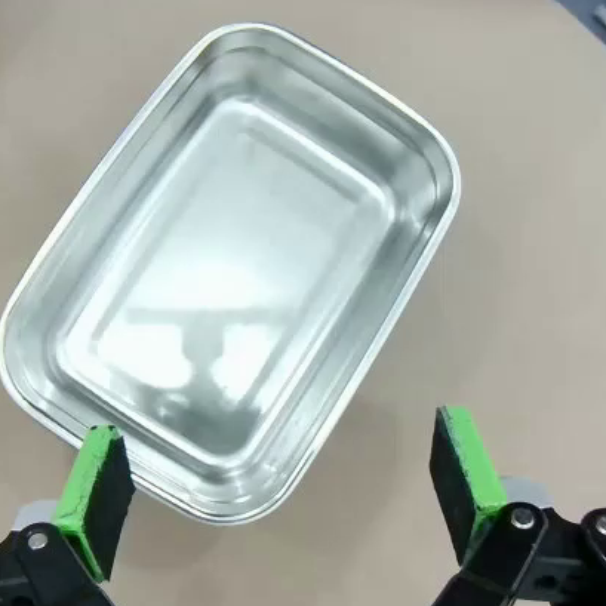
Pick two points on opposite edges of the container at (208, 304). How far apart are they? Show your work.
True size ≈ 12.9 cm
Edges: (89, 179), (372, 358)
Size in pixels = √((372 - 89)² + (358 - 179)²) = 335 px
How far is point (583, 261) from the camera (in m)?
0.283
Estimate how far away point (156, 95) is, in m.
0.200
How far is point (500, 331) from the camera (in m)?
0.271
